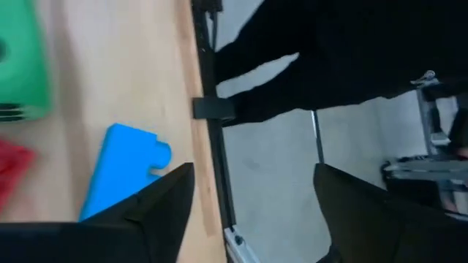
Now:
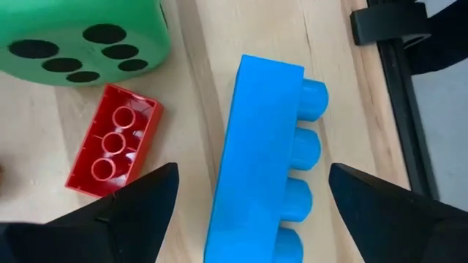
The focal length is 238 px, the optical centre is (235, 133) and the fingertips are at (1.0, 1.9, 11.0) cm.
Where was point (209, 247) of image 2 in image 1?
out of view
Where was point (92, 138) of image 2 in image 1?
out of view
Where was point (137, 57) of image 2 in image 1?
[19, 115]
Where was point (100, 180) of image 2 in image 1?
out of view
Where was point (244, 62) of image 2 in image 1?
[115, 129]
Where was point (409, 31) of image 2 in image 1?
[225, 115]
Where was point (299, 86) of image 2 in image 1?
[152, 146]
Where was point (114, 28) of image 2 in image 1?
[13, 105]
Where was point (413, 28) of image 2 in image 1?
[227, 113]
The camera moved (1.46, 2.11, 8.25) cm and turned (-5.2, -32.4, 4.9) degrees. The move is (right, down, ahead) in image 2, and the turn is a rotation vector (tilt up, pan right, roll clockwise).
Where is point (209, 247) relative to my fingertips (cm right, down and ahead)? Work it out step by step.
Match in image 1: out of view, so can't triangulate
Estimated depth ≈ 13.1 cm
Right of the camera = (x - centre x) × depth / focal length = (209 - 235) × 13.1 / 238 = -1.4 cm
Down from the camera = (y - centre y) × depth / focal length = (247 - 133) × 13.1 / 238 = 6.3 cm
Offset = (right, down, depth) - fingertips = (-1.4, 6.3, 13.1) - (1.0, 1.9, 11.0) = (-2.4, 4.4, 2.1) cm
Between the fingers? no
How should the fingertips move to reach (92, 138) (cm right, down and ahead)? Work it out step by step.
Match in image 1: out of view, so can't triangulate
Estimated depth ≈ 13.8 cm
Right of the camera = (x - centre x) × depth / focal length = (92 - 235) × 13.8 / 238 = -8.3 cm
Down from the camera = (y - centre y) × depth / focal length = (138 - 133) × 13.8 / 238 = 0.3 cm
Offset = (right, down, depth) - fingertips = (-8.3, 0.3, 13.8) - (1.0, 1.9, 11.0) = (-9.3, -1.6, 2.8) cm
Between the fingers? no
